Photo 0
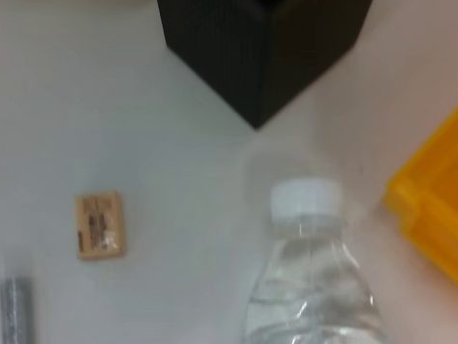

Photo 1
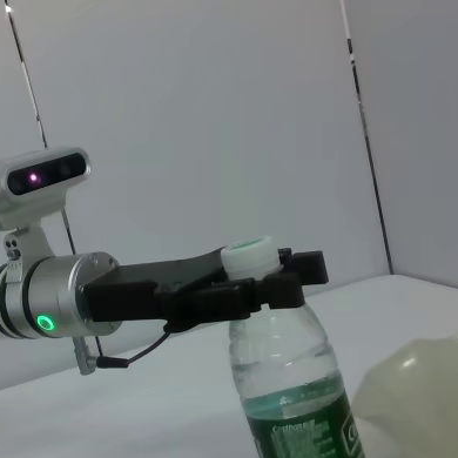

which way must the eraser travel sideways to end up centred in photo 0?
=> Right.
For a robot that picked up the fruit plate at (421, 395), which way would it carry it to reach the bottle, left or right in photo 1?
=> Left.
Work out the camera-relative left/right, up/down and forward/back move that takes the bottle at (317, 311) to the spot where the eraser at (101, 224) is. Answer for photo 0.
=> Left 9.1 cm / up 3.1 cm / forward 5.9 cm.
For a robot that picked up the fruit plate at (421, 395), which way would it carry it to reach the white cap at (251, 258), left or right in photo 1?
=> Left.
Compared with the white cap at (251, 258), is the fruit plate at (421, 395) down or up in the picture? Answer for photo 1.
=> Down.
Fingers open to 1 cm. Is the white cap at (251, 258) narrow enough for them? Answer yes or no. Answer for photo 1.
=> No.
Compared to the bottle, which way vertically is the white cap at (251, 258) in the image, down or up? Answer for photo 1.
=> Up.
